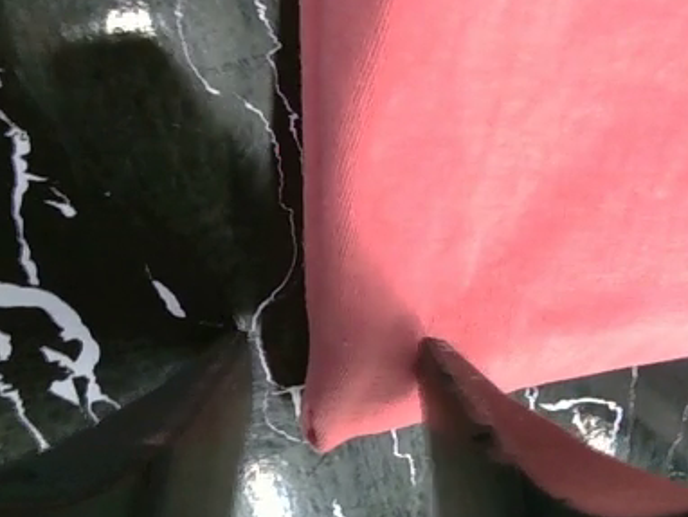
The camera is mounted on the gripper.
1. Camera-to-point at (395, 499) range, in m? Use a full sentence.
The distance from the camera to the point at (395, 499) comes out to 0.193 m.
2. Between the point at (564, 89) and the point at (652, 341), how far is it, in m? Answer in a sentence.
The point at (652, 341) and the point at (564, 89) sit about 0.075 m from each other.
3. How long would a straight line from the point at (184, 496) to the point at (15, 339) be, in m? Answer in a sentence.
Between the point at (184, 496) and the point at (15, 339), the distance is 0.051 m.
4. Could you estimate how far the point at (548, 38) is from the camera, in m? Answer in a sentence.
The distance between the lens and the point at (548, 38) is 0.138 m.
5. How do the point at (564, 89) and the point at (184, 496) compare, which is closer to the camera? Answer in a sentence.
For the point at (564, 89) versus the point at (184, 496), closer to the camera is the point at (184, 496).
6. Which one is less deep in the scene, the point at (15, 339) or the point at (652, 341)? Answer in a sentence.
Of the point at (15, 339) and the point at (652, 341), nearest the camera position is the point at (15, 339).
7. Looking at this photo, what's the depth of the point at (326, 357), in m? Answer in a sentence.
From the viewpoint of this photo, the point at (326, 357) is 0.140 m away.
